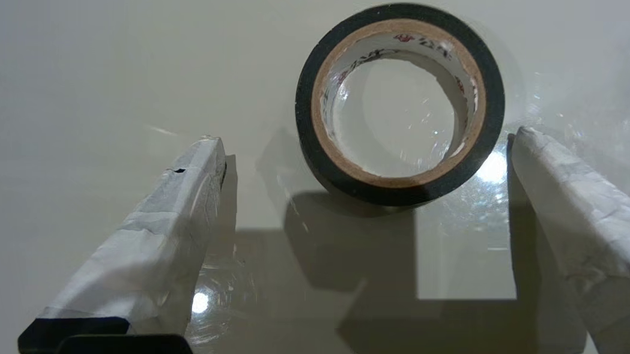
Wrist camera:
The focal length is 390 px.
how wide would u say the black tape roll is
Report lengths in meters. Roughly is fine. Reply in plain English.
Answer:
The black tape roll has a width of 0.07 m.
